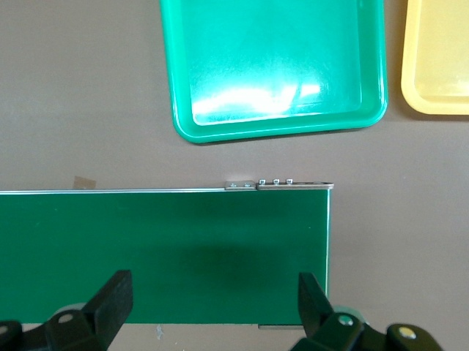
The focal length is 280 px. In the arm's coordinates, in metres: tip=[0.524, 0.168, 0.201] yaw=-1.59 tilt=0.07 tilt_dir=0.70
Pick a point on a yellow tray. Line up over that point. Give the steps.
Yellow tray: pixel (435, 65)
Where the gripper would land: (230, 224)
Error right in the image ~ 0.248 m
Error up in the image ~ 0.180 m
Image right, in the arm's axes = (cos(yaw), sin(yaw)) = (cos(-1.59), sin(-1.59)) = (-0.019, -1.000)
Image up, in the arm's axes = (-sin(yaw), cos(yaw)) = (1.000, -0.019)
Move = error right * image right + error up * image up = 0.248 * (-0.019, -1.000) + 0.180 * (1.000, -0.019) = (0.175, -0.251) m
Goal = tip + move = (0.524, 0.168) + (0.175, -0.251) = (0.699, -0.083) m
Distance to move = sqrt(0.175**2 + (-0.251)**2) = 0.306 m
Lined up before moving (within 0.02 m)? 0.306 >= 0.02, so no
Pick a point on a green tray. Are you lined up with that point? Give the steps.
Green tray: pixel (259, 67)
Where the gripper would land: (230, 224)
Error right in the image ~ 0.035 m
Error up in the image ~ 0.182 m
Image right, in the arm's axes = (cos(yaw), sin(yaw)) = (cos(-1.59), sin(-1.59)) = (-0.019, -1.000)
Image up, in the arm's axes = (-sin(yaw), cos(yaw)) = (1.000, -0.019)
Move = error right * image right + error up * image up = 0.035 * (-0.019, -1.000) + 0.182 * (1.000, -0.019) = (0.181, -0.038) m
Goal = tip + move = (0.524, 0.168) + (0.181, -0.038) = (0.705, 0.130) m
Distance to move = sqrt(0.181**2 + (-0.038)**2) = 0.185 m
Lined up (within 0.02 m)? 0.185 >= 0.02, so no
